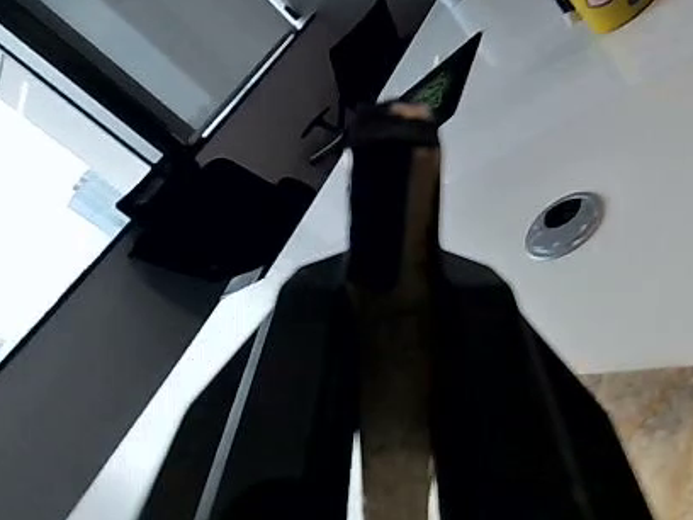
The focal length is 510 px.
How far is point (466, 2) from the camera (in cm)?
114.9
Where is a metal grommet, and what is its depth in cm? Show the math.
Location: (568, 223)
Opposite edges: (527, 251), (602, 201)
Span in the image = √((602 - 527)² + (251 - 201)²) = 90 px
Physical span ≈ 5.8 cm
Distance = focal length · physical span / span in the image = 510 · 5.8 / 90 = 32.9 cm
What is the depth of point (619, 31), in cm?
50.1
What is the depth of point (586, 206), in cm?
34.7
